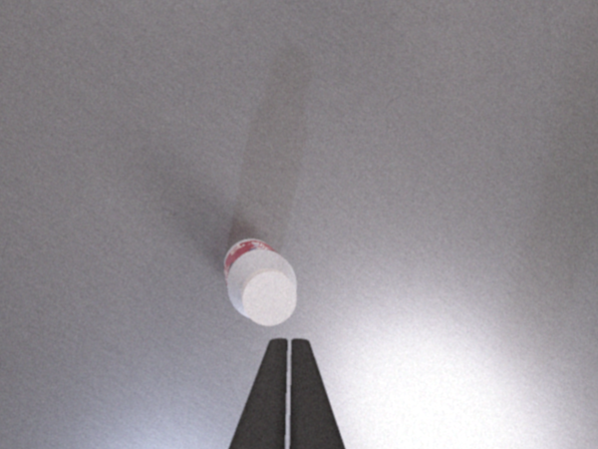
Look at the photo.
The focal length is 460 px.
**How far away from the viewer does the point at (591, 194) sit? Reply in plain English.**
The camera is 42.9 cm from the point at (591, 194).

**How far away from the viewer does the bottle located at (261, 281) sit? Reply in plain English.**
25.1 cm.

**Find the distance between the bottle located at (261, 281) and the point at (212, 5). Reply in plain English.**
I get 23.1 cm.

